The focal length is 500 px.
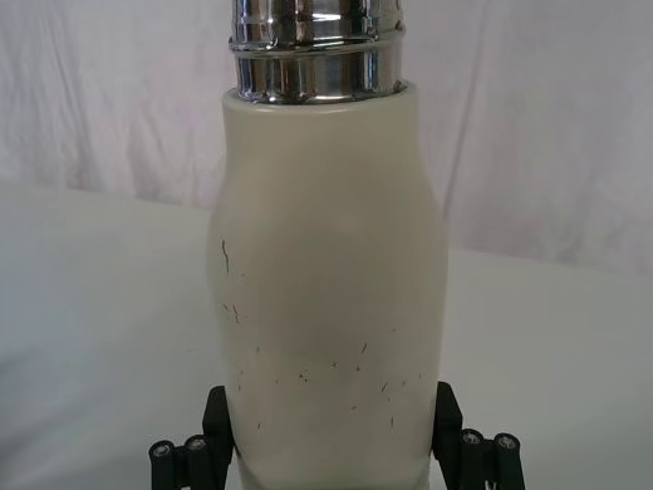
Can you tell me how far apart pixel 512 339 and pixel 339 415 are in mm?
261

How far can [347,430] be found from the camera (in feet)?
0.45

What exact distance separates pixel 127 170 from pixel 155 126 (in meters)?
0.09

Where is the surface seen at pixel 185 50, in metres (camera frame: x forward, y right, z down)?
(0.566, -0.164, -0.226)

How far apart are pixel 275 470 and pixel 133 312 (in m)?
0.30

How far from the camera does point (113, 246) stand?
20.16 inches

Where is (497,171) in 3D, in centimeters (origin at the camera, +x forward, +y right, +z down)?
(48.8, 16.8, -7.2)

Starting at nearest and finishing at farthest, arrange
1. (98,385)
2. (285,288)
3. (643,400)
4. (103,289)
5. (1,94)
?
1. (285,288)
2. (643,400)
3. (98,385)
4. (103,289)
5. (1,94)

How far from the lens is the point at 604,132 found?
43.9 centimetres

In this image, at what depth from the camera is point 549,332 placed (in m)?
0.36

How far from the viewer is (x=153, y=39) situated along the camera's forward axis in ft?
1.89

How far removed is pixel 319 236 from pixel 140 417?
9.95 inches

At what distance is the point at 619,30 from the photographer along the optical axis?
401 millimetres

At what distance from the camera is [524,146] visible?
0.47 meters

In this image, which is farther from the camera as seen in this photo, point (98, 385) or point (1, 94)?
point (1, 94)

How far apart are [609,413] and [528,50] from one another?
301 mm

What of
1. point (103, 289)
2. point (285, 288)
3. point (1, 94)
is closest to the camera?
point (285, 288)

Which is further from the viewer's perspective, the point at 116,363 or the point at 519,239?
the point at 519,239

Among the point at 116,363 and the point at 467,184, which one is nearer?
the point at 116,363

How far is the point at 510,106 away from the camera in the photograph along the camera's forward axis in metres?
0.46

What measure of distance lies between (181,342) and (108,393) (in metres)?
0.06

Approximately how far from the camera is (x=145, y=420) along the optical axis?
0.998 feet

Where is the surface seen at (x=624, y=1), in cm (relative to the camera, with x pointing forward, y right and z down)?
(39.2, 23.5, -19.2)
